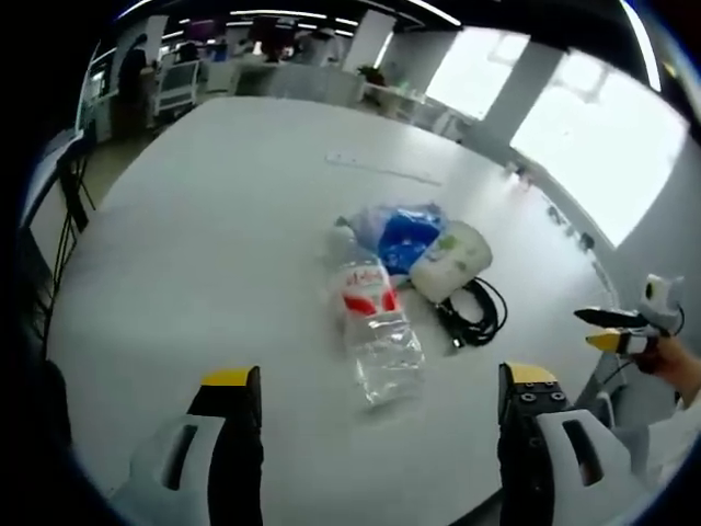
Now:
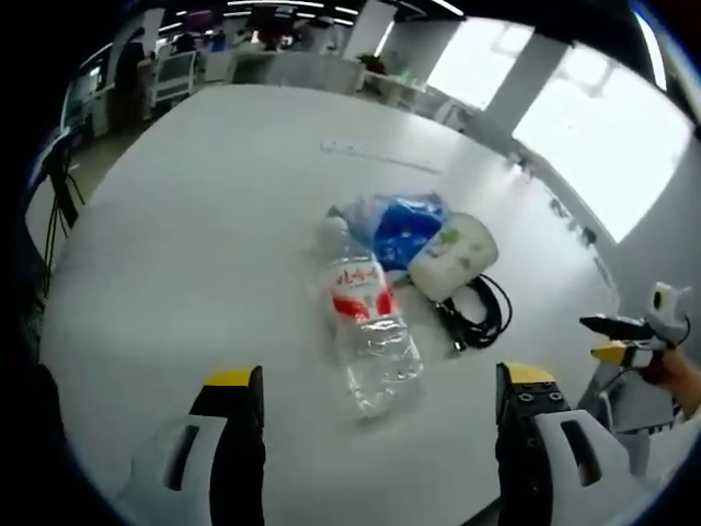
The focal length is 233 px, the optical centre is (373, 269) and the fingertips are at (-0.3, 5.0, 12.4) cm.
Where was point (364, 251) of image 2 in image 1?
[370, 256]
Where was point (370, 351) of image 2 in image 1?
[377, 346]
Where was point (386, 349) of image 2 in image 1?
[391, 343]
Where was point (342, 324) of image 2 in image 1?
[351, 320]
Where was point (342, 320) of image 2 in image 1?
[351, 316]
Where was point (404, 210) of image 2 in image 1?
[405, 220]
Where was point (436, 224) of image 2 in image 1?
[435, 232]
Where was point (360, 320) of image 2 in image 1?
[368, 316]
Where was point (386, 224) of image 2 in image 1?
[388, 232]
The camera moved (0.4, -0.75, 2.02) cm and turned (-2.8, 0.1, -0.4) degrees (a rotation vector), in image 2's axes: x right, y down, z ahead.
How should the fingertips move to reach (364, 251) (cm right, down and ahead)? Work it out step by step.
In image 1: (370, 256)
Lens distortion: small
With the camera's turn undone = (370, 256) rotated by (2.8, -0.1, 0.4) degrees = (370, 245)
Shift in x = 370 - 364 = 6 px, too small to triangulate
Depth ≈ 19.9 cm
Right of the camera = (x - centre x) · depth / focal length = (364 - 373) · 19.9 / 233 = -0.8 cm
Down from the camera = (y - centre y) · depth / focal length = (251 - 269) · 19.9 / 233 = -1.5 cm
Offset = (right, down, depth) - fingertips = (-0.8, -1.5, 19.9) - (-0.3, 5.0, 12.4) = (-0.5, -6.5, 7.5) cm
Between the fingers? no
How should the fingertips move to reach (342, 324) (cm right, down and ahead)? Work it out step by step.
In image 1: (351, 320)
Lens distortion: small
With the camera's turn undone = (351, 320) rotated by (2.8, -0.1, 0.4) degrees = (350, 308)
Shift in y = 308 - 324 = -16 px
Pixels from centre = 308 - 269 = 39 px
Depth = (focal length · move down - pixels from centre · move ahead) / shift = (233 · (-0.75) - 39 · 2.02) / (-16) = (-174.75 - 78.78) / (-16) = -253.53 / (-16) = 15.8 cm
Right of the camera ≈ -2.2 cm
Down from the camera ≈ 3.9 cm
Offset = (right, down, depth) - fingertips = (-2.2, 3.9, 15.8) - (-0.3, 5.0, 12.4) = (-1.9, -1.1, 3.4) cm
Between the fingers? no
